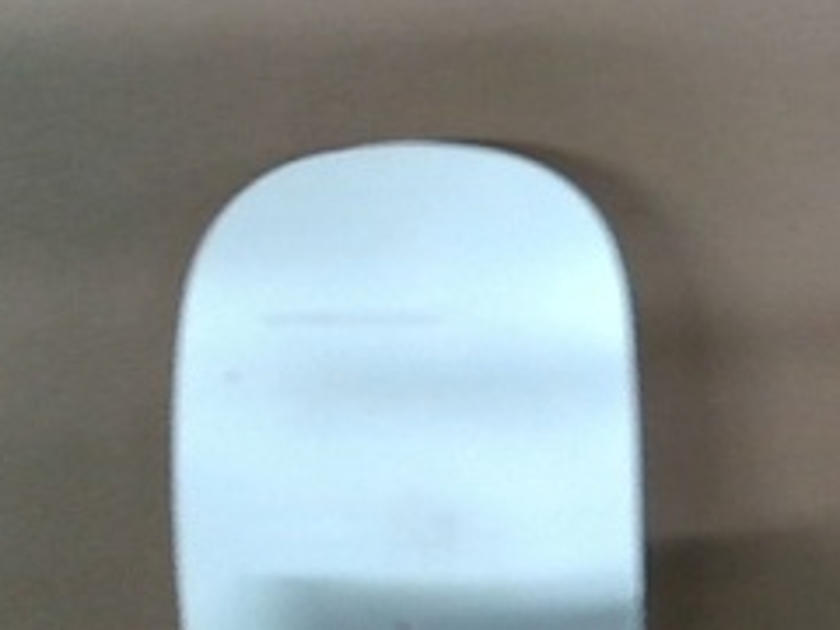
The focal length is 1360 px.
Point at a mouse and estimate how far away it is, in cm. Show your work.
Pixel: (407, 488)
Edge pixels: (176, 544), (642, 544)
Span in the image = 642 − 176 = 466 px
Physical span ≈ 5.9 cm
Distance from the camera = focal length × physical span / span in the image = 1360 × 5.9 / 466 = 17.2 cm
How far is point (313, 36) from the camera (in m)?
0.176
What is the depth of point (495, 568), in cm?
17.0
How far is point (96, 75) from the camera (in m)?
0.178
